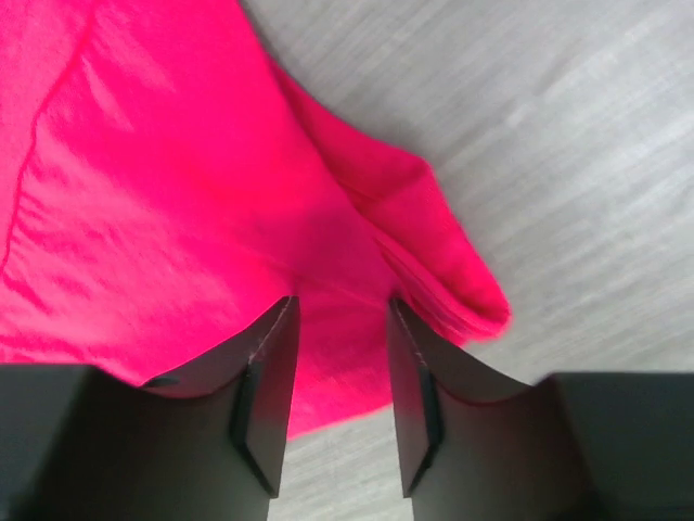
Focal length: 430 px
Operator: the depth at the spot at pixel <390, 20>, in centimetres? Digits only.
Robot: 12
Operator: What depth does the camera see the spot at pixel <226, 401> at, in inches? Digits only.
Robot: 3
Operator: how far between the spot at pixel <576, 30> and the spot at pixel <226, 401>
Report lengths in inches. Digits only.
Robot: 5
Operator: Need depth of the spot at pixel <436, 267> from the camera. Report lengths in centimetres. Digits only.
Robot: 14
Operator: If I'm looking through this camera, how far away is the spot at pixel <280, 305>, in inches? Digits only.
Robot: 5
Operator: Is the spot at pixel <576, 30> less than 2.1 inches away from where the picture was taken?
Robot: No
